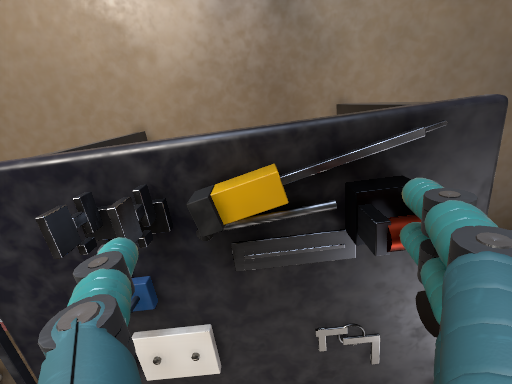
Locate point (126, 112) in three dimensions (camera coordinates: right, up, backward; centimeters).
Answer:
(-58.5, 35.9, -113.6)

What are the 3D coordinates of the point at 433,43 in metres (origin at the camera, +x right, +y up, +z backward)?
(0.741, 0.620, -1.050)

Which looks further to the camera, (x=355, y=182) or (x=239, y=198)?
(x=355, y=182)

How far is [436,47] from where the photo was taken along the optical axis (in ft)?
3.462

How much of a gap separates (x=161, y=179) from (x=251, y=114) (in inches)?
32.07

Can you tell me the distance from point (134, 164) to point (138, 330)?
35.0 centimetres

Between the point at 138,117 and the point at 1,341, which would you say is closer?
the point at 1,341

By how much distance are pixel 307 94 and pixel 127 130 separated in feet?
2.744

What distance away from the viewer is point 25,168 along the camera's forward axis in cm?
40.2

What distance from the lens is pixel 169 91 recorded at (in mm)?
1108

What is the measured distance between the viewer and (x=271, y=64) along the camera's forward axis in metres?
1.074

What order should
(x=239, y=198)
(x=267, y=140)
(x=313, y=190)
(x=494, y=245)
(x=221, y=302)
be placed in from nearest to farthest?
(x=494, y=245)
(x=239, y=198)
(x=267, y=140)
(x=313, y=190)
(x=221, y=302)

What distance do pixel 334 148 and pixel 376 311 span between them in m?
0.345

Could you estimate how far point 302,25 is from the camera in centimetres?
102.7

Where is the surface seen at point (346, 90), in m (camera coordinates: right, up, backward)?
(0.399, 0.448, -1.109)

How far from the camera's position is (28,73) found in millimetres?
1082

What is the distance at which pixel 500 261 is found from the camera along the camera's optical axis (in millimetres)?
57

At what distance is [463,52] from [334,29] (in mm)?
560

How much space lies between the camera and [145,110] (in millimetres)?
1134

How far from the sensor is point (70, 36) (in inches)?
40.83

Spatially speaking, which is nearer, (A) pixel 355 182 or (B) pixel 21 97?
(A) pixel 355 182

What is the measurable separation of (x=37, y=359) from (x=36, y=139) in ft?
3.403

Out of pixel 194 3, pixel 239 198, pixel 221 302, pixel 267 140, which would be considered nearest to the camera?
pixel 239 198
